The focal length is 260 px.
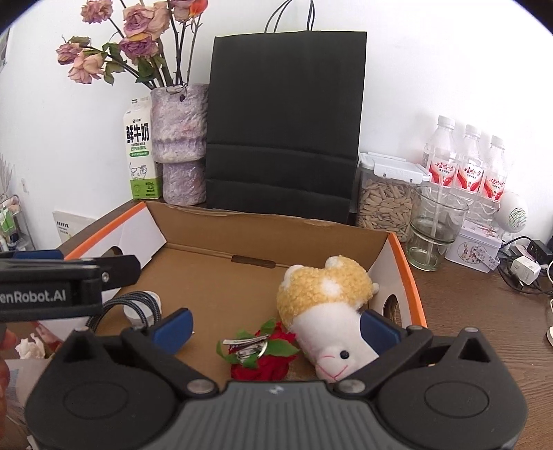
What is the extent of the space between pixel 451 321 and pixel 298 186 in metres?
0.300

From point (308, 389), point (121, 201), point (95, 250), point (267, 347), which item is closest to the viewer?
point (308, 389)

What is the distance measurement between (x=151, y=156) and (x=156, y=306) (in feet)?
1.268

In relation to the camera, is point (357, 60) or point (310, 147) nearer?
point (357, 60)

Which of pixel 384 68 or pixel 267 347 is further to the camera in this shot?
pixel 384 68

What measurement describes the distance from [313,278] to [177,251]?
8.53 inches

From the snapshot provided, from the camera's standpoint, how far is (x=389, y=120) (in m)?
0.401

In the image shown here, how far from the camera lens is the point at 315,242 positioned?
304 millimetres

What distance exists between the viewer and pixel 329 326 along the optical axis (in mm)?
187

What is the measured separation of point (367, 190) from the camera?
0.376m

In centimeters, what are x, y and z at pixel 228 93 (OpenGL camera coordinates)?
(-8.0, 25.4, -35.8)

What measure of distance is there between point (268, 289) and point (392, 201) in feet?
0.776

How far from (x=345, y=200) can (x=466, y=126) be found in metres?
0.294

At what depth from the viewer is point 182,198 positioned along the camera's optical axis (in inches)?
18.96

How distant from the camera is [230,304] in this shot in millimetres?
272

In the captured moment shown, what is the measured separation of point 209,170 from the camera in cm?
43.1

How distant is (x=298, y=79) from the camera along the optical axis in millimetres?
319

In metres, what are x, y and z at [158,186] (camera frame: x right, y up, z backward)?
(-0.266, 0.143, -0.518)

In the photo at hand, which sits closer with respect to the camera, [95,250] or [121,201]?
[95,250]

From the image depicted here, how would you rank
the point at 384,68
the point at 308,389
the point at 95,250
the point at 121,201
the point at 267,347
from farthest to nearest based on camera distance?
the point at 121,201, the point at 384,68, the point at 95,250, the point at 267,347, the point at 308,389

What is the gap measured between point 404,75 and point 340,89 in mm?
174

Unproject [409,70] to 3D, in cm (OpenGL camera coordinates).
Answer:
(23.9, 32.6, -33.7)

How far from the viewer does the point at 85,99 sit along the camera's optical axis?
0.535 metres
